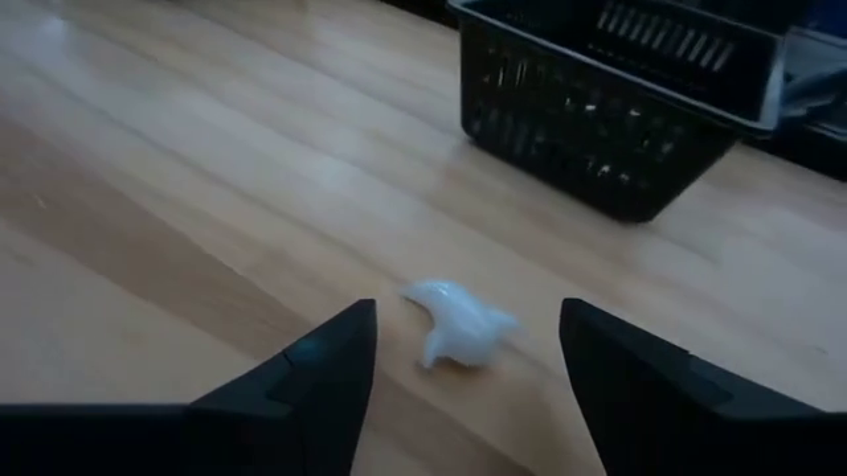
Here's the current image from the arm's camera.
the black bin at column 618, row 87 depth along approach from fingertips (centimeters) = 4.6
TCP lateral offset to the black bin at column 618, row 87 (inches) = 1.9 to the right
